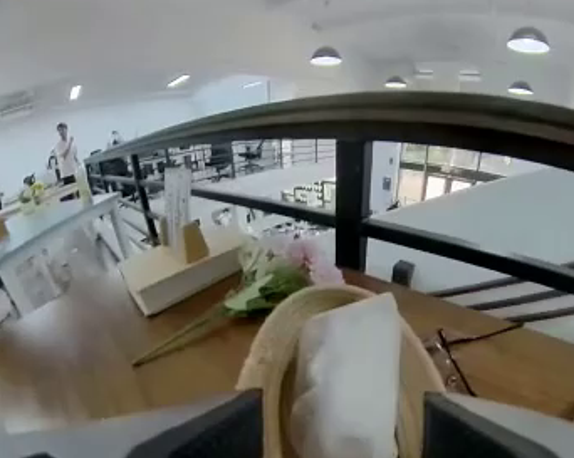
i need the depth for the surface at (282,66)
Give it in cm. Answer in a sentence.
Seen from the camera, the surface at (282,66) lies at a depth of 471.6 centimeters.
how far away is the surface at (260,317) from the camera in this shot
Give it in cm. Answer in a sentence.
The surface at (260,317) lies at roughly 33.3 centimeters from the camera.
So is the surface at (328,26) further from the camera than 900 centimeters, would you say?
no
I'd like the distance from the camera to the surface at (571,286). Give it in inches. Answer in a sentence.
The surface at (571,286) lies at roughly 8.5 inches from the camera.
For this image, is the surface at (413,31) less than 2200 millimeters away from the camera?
no
